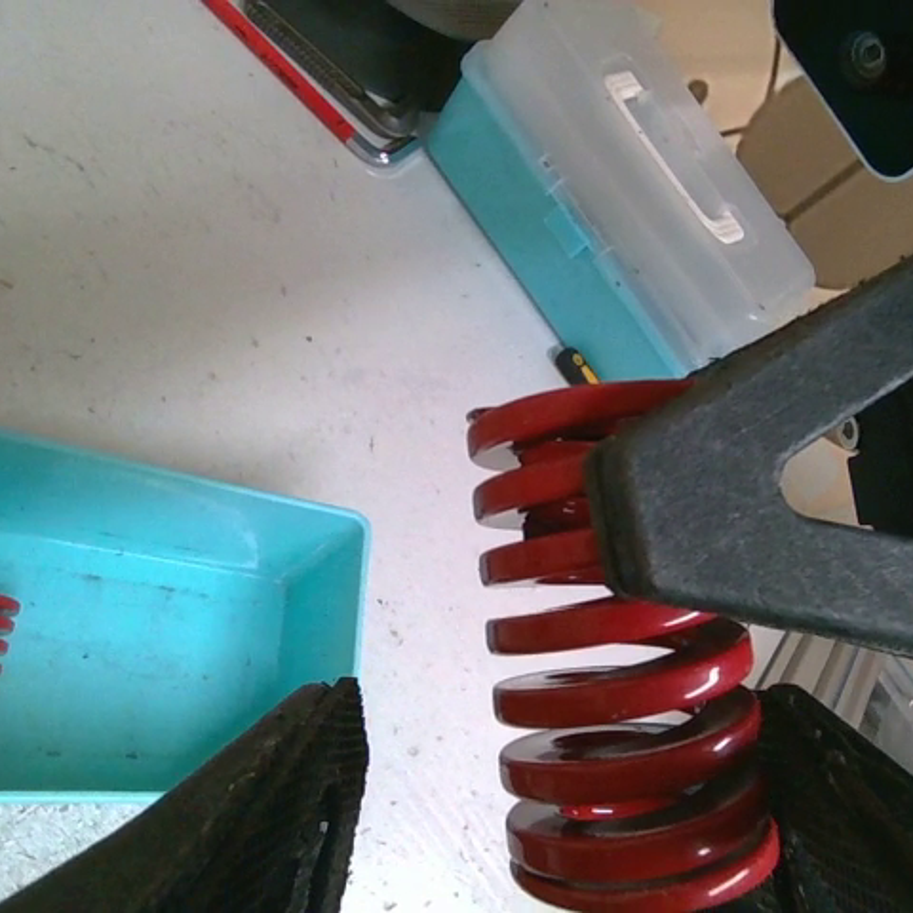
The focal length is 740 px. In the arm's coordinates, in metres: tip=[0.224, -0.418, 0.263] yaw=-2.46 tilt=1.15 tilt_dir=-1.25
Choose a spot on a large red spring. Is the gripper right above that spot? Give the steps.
Large red spring: at (640, 816)
Going straight down, the gripper lands at: (561, 726)
Gap right in the picture: about -0.002 m
Gap up in the picture: about -0.012 m
Picture right, in the arm's axes = (cos(yaw), sin(yaw)) = (cos(-2.46), sin(-2.46)) = (-0.777, -0.630)
Picture up, in the arm's axes = (-sin(yaw), cos(yaw)) = (0.630, -0.777)
Move = gap right * picture right + gap up * picture up = -0.002 * (-0.777, -0.630) + (-0.012) * (0.630, -0.777) = (-0.006, 0.011) m
Goal = tip + move = (0.224, -0.418) + (-0.006, 0.011) = (0.218, -0.407) m
Length of the move = sqrt((-0.006)^2 + 0.011^2) = 0.013 m
Lined up (within 0.02 m)? 0.013 < 0.02, so yes
